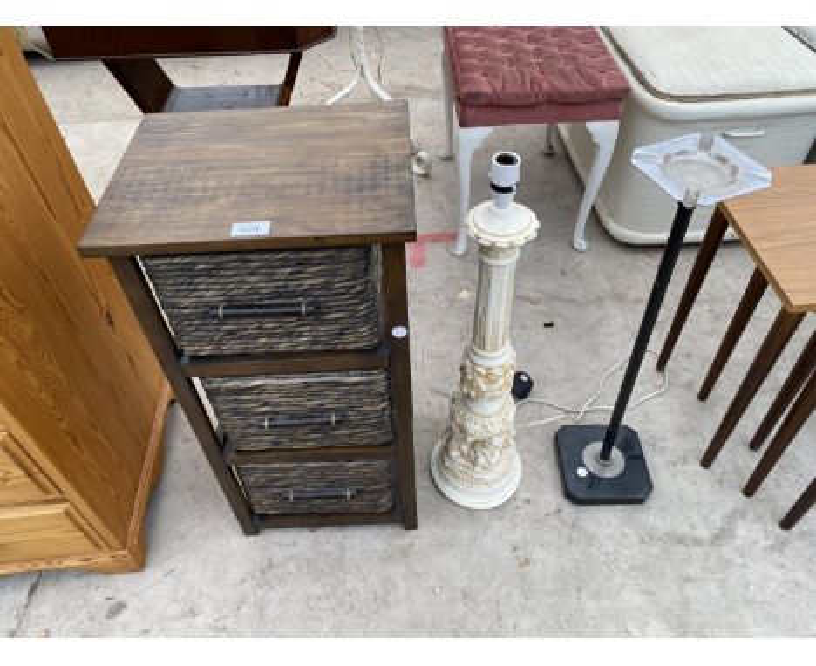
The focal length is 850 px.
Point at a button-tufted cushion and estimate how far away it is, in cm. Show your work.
Location: (532, 75)
Edges: (450, 68), (626, 82)
Size in pixels = sqrt((626 - 450)^2 + (82 - 68)^2) = 177 px
True size ≈ 42.0 cm
Distance from the camera = focal length * true size / size in pixels = 850 * 42.0 / 177 = 201.7 cm
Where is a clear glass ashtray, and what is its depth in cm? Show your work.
Location: (700, 169)
Edges: (632, 159), (769, 180)
Size in pixels = sqrt((769 - 632)^2 + (180 - 159)^2) = 139 px
True size ≈ 21.0 cm
Distance from the camera = focal length * true size / size in pixels = 850 * 21.0 / 139 = 128.4 cm
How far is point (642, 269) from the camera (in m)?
2.297
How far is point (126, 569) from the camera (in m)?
1.667
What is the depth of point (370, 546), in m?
1.714
